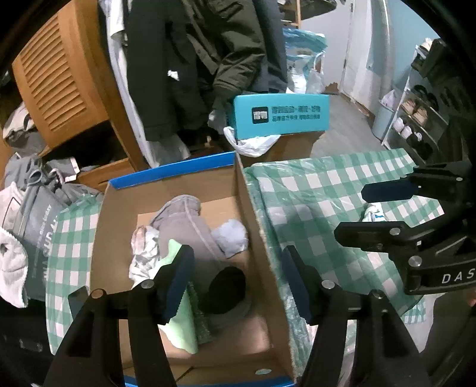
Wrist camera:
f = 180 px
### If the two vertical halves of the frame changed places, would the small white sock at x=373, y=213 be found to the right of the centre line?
no

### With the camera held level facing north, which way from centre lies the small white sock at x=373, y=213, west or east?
east

